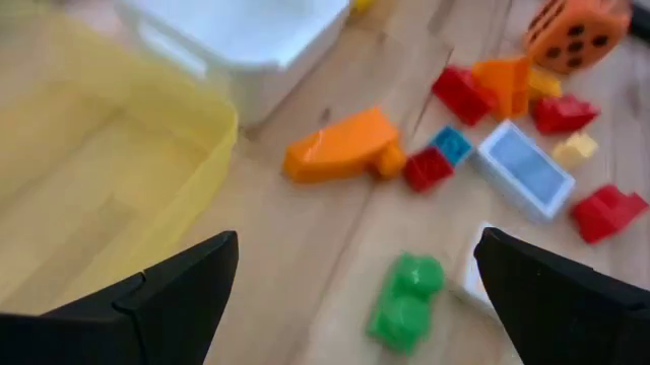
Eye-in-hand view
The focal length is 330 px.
1. Under 20 cm from the camera, pixel (x=416, y=18)? True or false?
False.
2. Which is more close to camera, pixel (x=164, y=314) or pixel (x=634, y=59)?
Pixel (x=164, y=314).
3. Please tell me the depth of pixel (x=293, y=29) as seen from the camera. I need it in centimetres.
34.5 cm.
